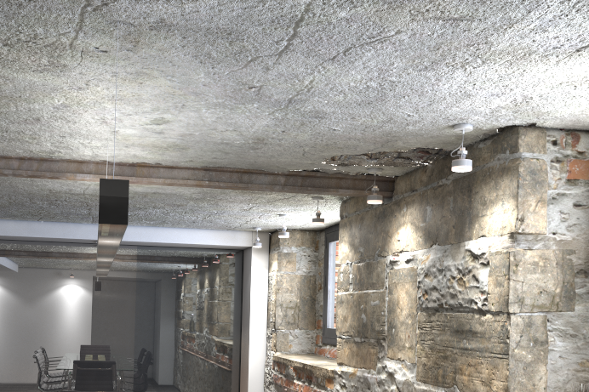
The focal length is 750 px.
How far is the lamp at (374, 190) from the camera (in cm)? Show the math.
Opposite edges: (375, 173), (375, 205)
Physical size ≈ 15.8 cm
Size in the image = 205 − 173 = 32 px
Distance = focal length × physical size ÷ size in the image = 750 × 15.8 ÷ 32 = 370.3 cm
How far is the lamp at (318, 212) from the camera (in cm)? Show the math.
Opposite edges: (318, 196), (318, 223)
Physical size ≈ 17.0 cm
Size in the image = 223 − 196 = 27 px
Distance = focal length × physical size ÷ size in the image = 750 × 17.0 ÷ 27 = 472.2 cm
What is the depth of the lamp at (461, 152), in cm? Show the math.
Opposite edges: (462, 123), (461, 173)
Physical size ≈ 19.1 cm
Size in the image = √((462 − 461)² + (173 − 123)²) = 50 px
Distance = focal length × physical size ÷ size in the image = 750 × 19.1 ÷ 50 = 286.5 cm
